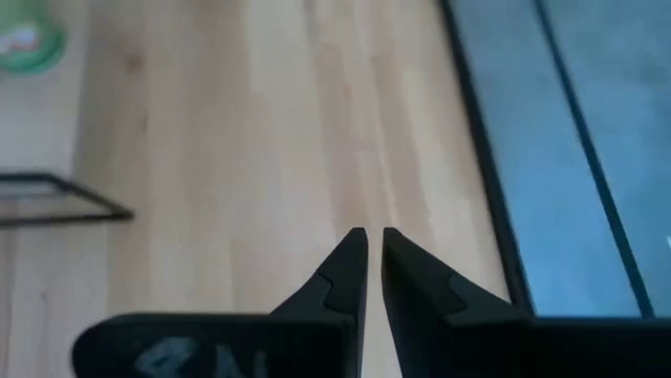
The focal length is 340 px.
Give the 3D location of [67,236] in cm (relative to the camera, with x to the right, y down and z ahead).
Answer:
(-31.9, 5.8, 40.3)

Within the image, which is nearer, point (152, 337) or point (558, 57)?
point (152, 337)

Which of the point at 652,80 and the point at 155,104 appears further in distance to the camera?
the point at 652,80

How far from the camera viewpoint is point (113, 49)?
47.0 cm

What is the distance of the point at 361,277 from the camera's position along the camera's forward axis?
0.07 meters

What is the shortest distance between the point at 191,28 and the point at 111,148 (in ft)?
0.69

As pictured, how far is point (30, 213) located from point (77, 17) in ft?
0.79

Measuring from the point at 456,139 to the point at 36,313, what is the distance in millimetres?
598

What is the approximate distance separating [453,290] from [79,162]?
0.50 metres

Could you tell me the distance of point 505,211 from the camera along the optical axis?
1.704ft

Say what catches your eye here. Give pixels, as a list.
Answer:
- table [374, 236]

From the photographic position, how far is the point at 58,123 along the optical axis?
0.959ft

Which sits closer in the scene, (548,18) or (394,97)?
(394,97)

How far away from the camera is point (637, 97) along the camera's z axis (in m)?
1.60

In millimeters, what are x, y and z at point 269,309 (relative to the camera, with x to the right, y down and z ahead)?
(-80, 152, 428)

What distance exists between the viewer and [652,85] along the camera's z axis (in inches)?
64.60

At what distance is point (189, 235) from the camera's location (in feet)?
1.41

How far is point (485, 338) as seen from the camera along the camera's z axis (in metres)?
0.05
